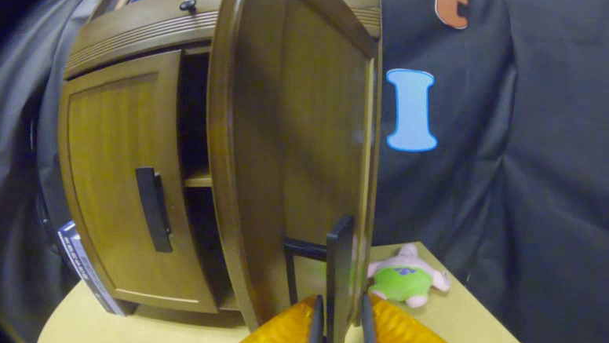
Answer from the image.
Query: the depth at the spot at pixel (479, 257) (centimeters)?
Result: 84.5 centimetres
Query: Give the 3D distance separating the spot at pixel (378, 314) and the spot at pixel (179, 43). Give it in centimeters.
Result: 40.2 centimetres
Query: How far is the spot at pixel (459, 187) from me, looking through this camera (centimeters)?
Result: 77.9 centimetres
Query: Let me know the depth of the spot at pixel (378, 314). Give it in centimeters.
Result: 10.1 centimetres
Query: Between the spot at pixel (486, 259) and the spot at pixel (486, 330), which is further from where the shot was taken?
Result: the spot at pixel (486, 259)
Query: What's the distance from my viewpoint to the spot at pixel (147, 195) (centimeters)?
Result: 27.2 centimetres
